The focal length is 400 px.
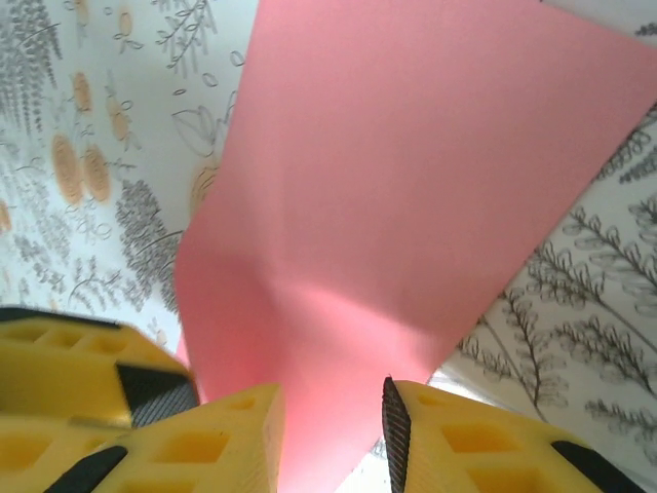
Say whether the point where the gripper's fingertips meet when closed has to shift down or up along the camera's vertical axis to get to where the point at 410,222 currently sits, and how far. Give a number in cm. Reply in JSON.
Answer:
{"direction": "up", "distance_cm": 4.1}

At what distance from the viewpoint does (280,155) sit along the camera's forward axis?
4.70 inches

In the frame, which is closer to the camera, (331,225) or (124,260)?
(331,225)

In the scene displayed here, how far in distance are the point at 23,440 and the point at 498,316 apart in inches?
4.08

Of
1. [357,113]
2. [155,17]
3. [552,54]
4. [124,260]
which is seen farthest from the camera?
[124,260]

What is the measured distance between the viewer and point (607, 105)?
2.66 inches

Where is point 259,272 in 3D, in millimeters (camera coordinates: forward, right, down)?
(138, -25, 9)

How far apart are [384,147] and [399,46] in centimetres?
2.2

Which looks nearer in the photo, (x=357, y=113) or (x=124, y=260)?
(x=357, y=113)

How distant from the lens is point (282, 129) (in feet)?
0.381

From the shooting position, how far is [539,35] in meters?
0.072

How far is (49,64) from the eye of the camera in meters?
0.211

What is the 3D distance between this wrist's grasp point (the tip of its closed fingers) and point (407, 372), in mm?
24

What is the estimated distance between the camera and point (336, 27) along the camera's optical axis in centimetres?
9.7

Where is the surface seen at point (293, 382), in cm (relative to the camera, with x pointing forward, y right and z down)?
(13.9, -1.3, 4.7)

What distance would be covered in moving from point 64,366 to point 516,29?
0.136 m

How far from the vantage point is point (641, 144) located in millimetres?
66

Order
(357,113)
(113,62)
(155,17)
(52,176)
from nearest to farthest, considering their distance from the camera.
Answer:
1. (357,113)
2. (155,17)
3. (113,62)
4. (52,176)

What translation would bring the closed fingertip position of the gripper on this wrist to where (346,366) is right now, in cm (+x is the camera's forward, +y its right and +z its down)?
(2.8, 0.3, 0.1)

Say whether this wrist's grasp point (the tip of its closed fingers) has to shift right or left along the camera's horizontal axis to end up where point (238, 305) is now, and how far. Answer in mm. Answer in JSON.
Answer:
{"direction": "left", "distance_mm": 36}

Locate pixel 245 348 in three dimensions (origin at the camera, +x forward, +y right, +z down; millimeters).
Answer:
(151, -32, 39)

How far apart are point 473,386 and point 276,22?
0.108 m

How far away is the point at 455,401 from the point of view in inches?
3.04

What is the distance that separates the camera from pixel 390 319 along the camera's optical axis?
0.353ft

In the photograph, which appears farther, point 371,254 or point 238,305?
point 238,305
